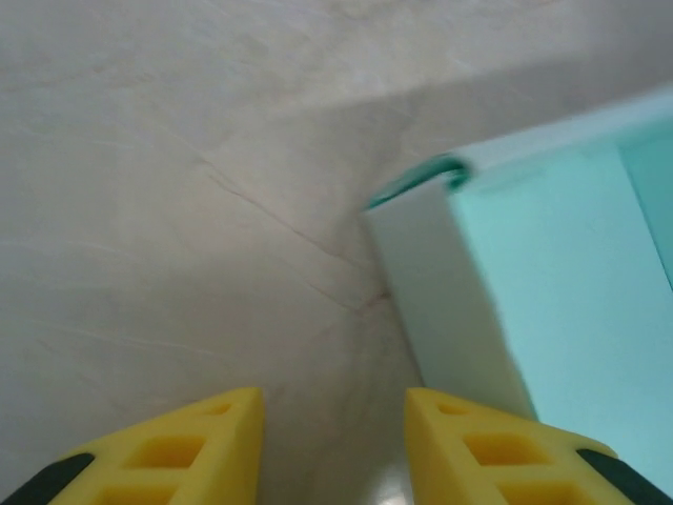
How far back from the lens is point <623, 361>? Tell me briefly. From where the picture was taken, point <623, 361> is about 10.5 cm away.
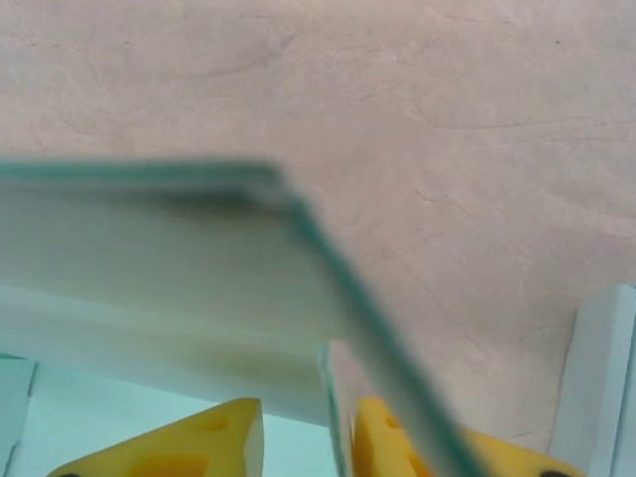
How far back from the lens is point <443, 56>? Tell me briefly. From where the picture was taken, point <443, 56> is about 25.6 cm away.
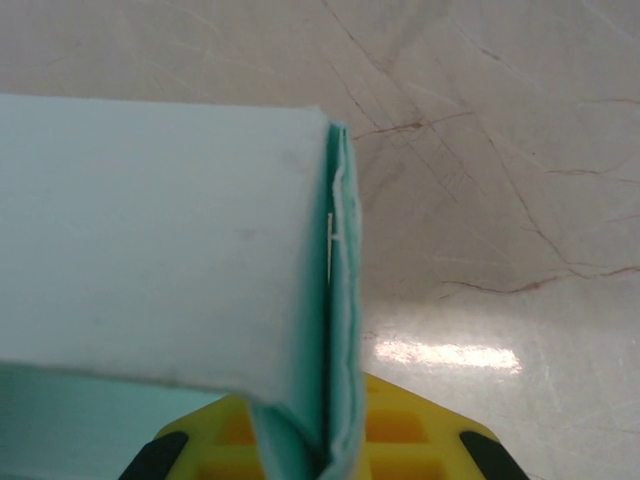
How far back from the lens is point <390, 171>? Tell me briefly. From where the picture was taken, point <390, 171> is about 10.9 cm away.
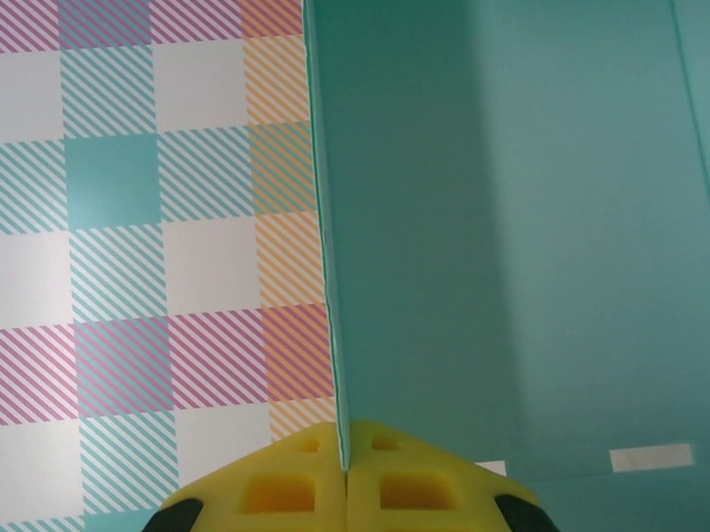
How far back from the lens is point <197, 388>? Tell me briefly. From where the picture was taken, point <197, 388> is about 42.5 cm away.
